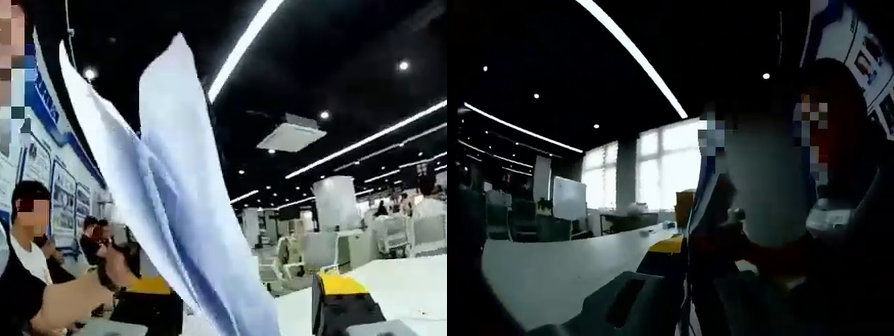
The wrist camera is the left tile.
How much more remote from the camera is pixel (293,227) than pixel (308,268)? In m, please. 2.56 m.
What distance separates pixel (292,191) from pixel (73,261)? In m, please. 4.97 m.
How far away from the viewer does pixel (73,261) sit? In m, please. 2.42 m.
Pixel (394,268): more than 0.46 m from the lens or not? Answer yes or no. Yes.
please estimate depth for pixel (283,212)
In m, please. 4.98 m.
